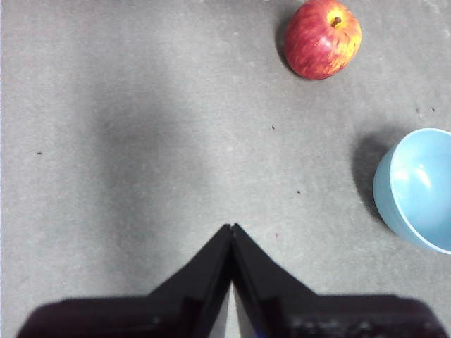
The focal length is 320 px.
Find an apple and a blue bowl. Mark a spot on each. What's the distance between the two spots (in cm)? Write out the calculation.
Apple: at (323, 34), depth ~ 30.6 cm
Blue bowl: at (412, 177), depth ~ 35.8 cm
Offset across the image ~ 17.9 cm
Depth offset = 35.8 - 30.6 = 5.2 cm
Straight-line distance = sqrt(offset across the image**2 + depth offset**2) = sqrt(17.9**2 + 5.2**2) = 18.6 cm
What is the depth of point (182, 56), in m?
0.330
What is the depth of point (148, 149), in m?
0.295
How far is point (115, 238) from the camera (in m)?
0.268
